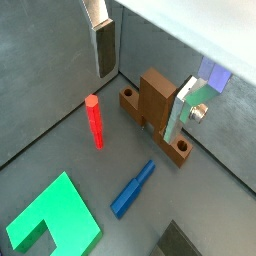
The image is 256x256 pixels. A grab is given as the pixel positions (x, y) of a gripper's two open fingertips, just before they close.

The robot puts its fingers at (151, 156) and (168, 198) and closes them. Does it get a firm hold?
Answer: No

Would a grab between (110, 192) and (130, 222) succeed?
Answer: Yes

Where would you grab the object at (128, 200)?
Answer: [[126, 177], [143, 200]]

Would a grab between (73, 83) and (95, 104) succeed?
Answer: No

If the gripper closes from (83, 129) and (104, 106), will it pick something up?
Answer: Yes

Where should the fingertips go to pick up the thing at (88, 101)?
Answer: [[82, 120], [106, 113]]

